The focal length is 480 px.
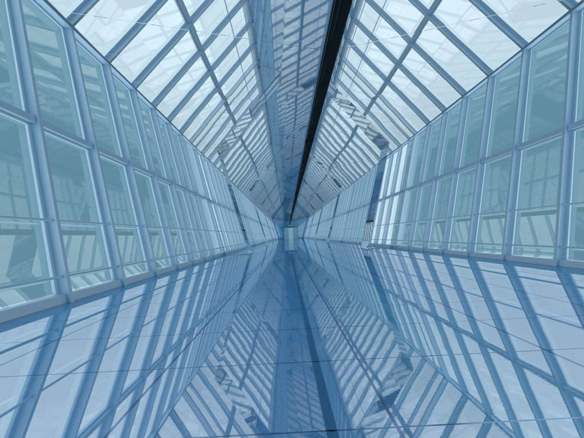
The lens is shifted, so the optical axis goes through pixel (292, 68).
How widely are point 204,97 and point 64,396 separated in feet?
34.4

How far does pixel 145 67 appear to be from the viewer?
35.2 ft

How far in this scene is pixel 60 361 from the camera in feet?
9.19

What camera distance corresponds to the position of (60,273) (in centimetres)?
576

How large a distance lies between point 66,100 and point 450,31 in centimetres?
3025

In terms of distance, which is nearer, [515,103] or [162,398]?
[162,398]

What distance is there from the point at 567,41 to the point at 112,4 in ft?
132

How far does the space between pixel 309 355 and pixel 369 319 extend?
1.21 metres

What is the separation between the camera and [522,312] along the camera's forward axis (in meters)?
3.72

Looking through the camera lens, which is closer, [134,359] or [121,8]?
[134,359]

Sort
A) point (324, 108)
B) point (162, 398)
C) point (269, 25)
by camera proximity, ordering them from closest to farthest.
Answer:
point (162, 398) → point (269, 25) → point (324, 108)

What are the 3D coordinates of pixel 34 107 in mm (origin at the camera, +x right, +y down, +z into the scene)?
(-3421, 518, 6415)

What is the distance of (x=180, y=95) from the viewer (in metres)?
12.7

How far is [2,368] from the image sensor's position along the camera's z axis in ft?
8.85

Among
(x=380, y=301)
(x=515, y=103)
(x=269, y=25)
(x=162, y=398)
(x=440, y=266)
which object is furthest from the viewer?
(x=515, y=103)

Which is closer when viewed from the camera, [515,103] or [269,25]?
[269,25]

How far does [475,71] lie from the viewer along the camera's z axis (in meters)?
12.0

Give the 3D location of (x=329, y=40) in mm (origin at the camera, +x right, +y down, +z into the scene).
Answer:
(630, -471, 8024)

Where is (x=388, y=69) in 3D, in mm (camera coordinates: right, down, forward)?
(1990, 16, 9999)

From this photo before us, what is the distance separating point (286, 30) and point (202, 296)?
3.92 metres

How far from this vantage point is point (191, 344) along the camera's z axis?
122 inches

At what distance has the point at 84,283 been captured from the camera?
965 inches

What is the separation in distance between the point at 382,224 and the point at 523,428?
19.2 meters
